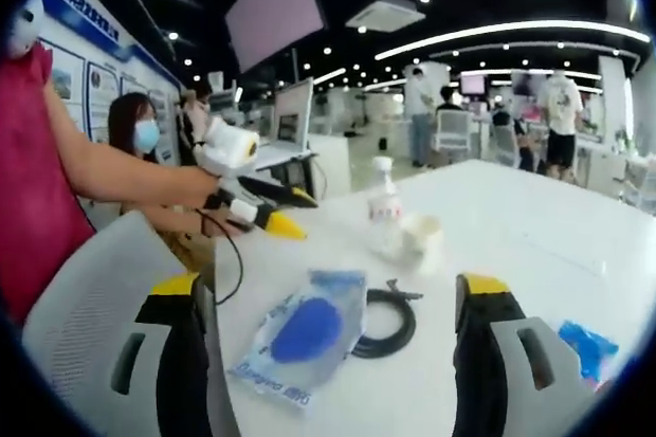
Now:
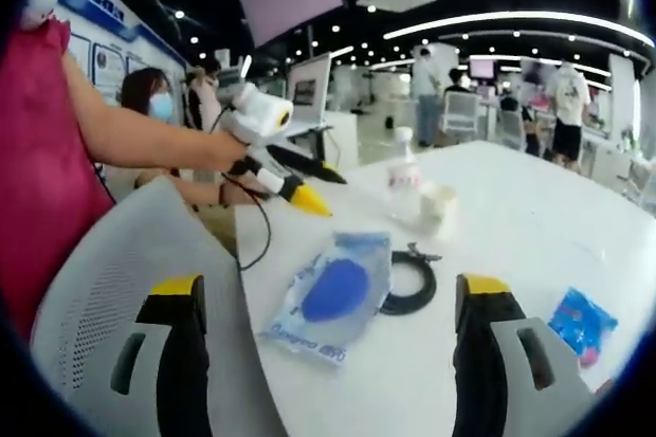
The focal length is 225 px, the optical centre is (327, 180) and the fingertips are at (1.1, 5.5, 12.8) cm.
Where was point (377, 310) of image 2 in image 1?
[347, 354]
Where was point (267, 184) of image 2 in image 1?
[241, 214]
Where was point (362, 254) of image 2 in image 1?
[336, 293]
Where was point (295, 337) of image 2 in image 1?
[261, 377]
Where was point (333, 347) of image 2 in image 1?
[299, 390]
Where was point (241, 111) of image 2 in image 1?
[210, 144]
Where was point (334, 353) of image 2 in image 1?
[299, 396]
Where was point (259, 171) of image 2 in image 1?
[232, 203]
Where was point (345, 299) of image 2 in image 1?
[315, 341]
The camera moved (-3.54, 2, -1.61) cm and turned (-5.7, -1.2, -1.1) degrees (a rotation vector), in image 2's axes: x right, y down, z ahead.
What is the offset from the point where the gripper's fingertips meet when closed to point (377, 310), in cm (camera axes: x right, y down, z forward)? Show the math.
In image 1: (347, 354)
Lens distortion: too large to triangulate
Depth by eye ≈ 21.6 cm
Right of the camera ≈ 5.6 cm
Down from the camera ≈ 14.5 cm
Offset = (right, down, depth) - fingertips = (5.6, 14.5, 21.6) - (1.1, 5.5, 12.8) = (4.5, 9.0, 8.8) cm
Between the fingers? no
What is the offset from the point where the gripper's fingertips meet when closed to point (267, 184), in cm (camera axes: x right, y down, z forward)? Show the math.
In image 1: (241, 214)
Lens distortion: too large to triangulate
Depth by eye ≈ 26.6 cm
Right of the camera ≈ -7.3 cm
Down from the camera ≈ 0.5 cm
Offset = (right, down, depth) - fingertips = (-7.3, 0.5, 26.6) - (1.1, 5.5, 12.8) = (-8.4, -5.0, 13.8) cm
Between the fingers? no
